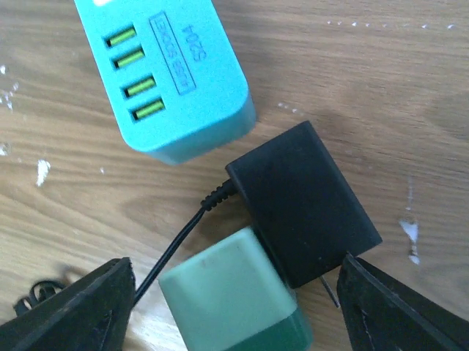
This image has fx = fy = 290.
### Which side of the photo, top or bottom, should a crop start from so that the green block @ (230, 303) disappears before the black plug?
Bottom.

### Want the black plug closer to the image centre? Push it from which side, right or left?
Right.

### To widen the gap between the teal power strip and the black plug by moving only the black plug, should it be shoved left or right in the image?
Right.

